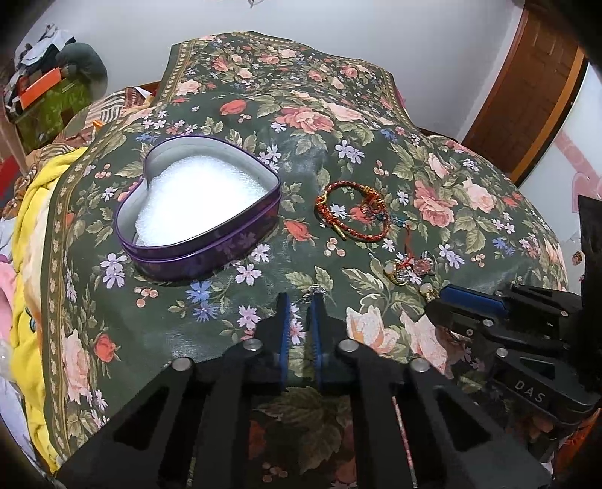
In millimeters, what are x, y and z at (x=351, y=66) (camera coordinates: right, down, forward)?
(159, -568, 576)

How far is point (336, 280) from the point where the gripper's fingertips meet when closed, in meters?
0.026

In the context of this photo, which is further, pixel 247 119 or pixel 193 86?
pixel 193 86

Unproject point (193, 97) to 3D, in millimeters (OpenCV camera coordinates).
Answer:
(-132, -176, 219)

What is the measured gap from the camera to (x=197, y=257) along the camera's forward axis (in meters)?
0.107

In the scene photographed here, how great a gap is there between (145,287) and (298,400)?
0.101 meters

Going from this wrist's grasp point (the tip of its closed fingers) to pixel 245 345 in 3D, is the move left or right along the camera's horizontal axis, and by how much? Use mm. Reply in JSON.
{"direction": "left", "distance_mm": 20}

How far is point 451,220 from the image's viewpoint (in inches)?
7.76

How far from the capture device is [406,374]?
0.065 m

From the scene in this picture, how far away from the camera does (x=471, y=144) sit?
1541 mm

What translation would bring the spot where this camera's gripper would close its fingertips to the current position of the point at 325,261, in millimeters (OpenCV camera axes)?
(15, -22, 14)

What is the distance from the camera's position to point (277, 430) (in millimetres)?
79

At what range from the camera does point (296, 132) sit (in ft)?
0.623

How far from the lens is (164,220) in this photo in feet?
0.369

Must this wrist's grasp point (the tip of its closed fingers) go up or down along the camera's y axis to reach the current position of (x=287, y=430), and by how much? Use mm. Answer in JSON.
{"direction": "down", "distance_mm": 52}

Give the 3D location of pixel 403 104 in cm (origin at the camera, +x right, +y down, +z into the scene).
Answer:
(36.9, -49.9, 67.1)

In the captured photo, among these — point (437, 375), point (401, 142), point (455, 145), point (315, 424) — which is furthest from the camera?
point (455, 145)

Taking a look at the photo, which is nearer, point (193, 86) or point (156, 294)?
point (156, 294)

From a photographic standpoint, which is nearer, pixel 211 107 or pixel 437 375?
pixel 437 375

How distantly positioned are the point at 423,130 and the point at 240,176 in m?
2.138

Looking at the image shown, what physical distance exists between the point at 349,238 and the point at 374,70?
0.786m

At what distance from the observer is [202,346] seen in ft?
0.315

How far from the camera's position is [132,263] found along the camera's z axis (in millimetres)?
114

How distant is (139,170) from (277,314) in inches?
6.54

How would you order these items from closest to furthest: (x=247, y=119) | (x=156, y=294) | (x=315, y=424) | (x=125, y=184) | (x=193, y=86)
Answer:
(x=315, y=424) < (x=156, y=294) < (x=125, y=184) < (x=247, y=119) < (x=193, y=86)

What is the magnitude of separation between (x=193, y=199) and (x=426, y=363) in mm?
143

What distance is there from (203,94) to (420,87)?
181.3 cm
